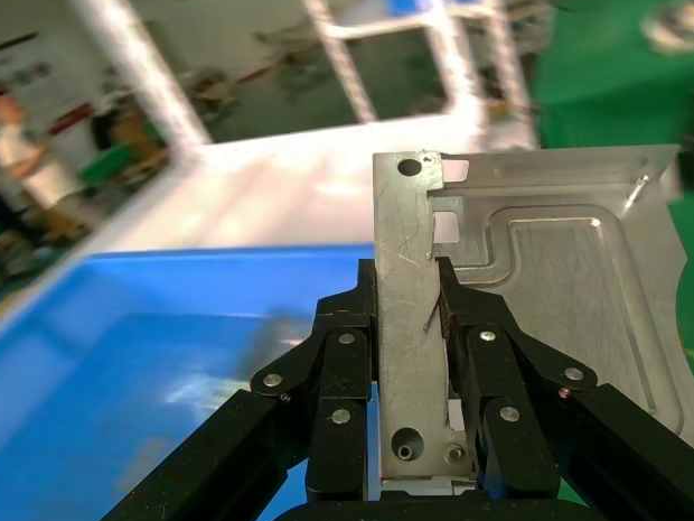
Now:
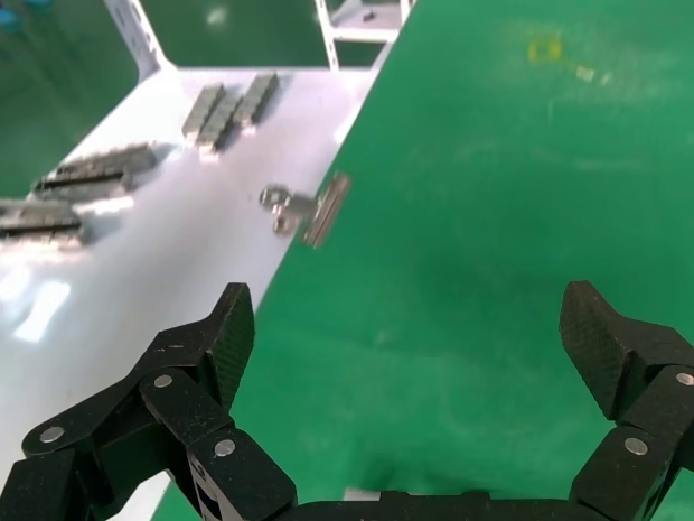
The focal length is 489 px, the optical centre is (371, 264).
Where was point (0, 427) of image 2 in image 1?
out of view
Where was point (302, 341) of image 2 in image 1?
out of view
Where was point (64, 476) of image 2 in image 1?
on the gripper
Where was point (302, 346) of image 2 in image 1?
out of view
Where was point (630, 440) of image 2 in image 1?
on the gripper
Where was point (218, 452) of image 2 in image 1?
on the gripper
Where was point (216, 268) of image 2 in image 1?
out of view
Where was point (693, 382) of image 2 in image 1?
on the gripper
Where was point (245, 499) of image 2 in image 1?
on the gripper
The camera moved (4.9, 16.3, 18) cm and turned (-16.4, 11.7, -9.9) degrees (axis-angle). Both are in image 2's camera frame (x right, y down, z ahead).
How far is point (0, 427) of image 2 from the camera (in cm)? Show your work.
In image 1: out of view, so can't triangulate
Depth by eye ≈ 40.2 cm
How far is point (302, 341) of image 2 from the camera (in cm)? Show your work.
In image 1: out of view, so can't triangulate
Depth by eye ≈ 32.4 cm
